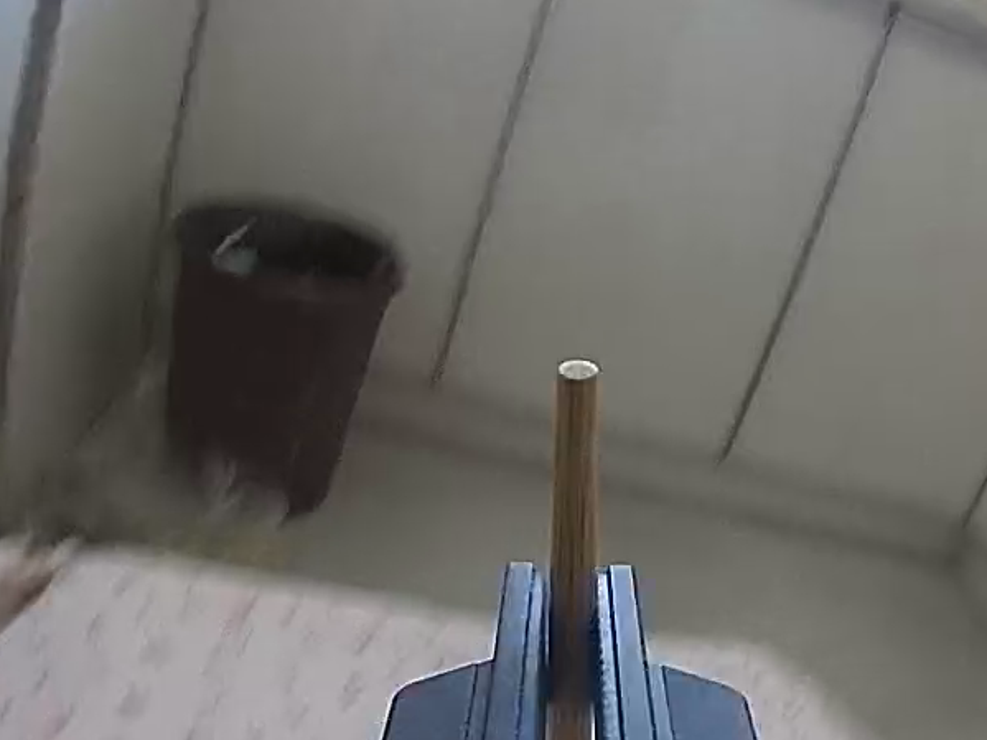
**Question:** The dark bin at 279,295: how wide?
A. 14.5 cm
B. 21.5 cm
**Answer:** B

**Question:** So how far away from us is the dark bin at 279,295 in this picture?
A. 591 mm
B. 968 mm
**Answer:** B

